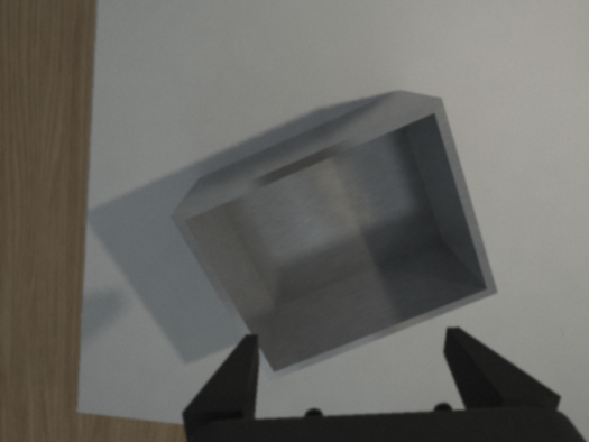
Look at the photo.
Is the bin at [340, 232] nearer than 50 cm to the camera or not? Write 1 for yes and 0 for no.
=> 1
what's the real distance the spot at pixel [67, 349] to the bin at [340, 232]
(Unit: centimeters) Answer in a sentence.
=> The distance separating the spot at pixel [67, 349] and the bin at [340, 232] is roughly 112.8 cm.
The spot at pixel [149, 387] is how far from the spot at pixel [171, 152] (centimeters)? Answer in a sentence.
=> Taking depth into account, the spot at pixel [171, 152] and the spot at pixel [149, 387] are 24.0 cm apart.
If I'm looking through this camera, how far away is the spot at pixel [440, 100] (centimeters)? Answer in a sentence.
=> The camera sees the spot at pixel [440, 100] at a depth of 22.4 cm.
Compute the depth of the spot at pixel [91, 353] in camera coordinates. (Unit: centimeters) Answer in a sentence.
=> The camera is separated from the spot at pixel [91, 353] by 38.8 cm.
